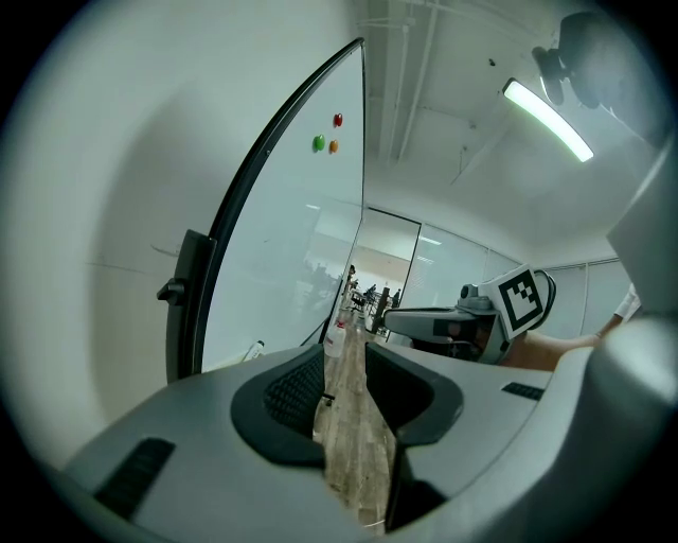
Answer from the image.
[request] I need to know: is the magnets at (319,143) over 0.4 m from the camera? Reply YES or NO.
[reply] NO
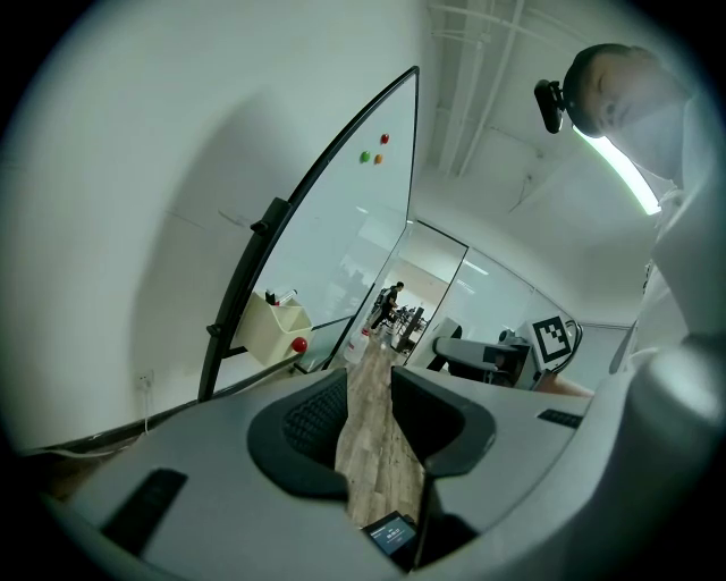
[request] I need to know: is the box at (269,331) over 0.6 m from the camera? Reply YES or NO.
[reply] NO
